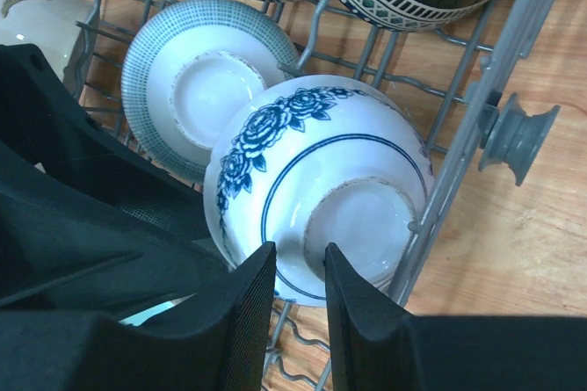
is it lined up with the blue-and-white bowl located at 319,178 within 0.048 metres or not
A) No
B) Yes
B
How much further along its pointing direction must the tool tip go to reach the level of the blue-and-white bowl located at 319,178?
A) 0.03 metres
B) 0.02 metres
B
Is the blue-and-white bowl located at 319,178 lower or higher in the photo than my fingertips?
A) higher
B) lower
A
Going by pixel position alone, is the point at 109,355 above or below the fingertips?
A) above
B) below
B
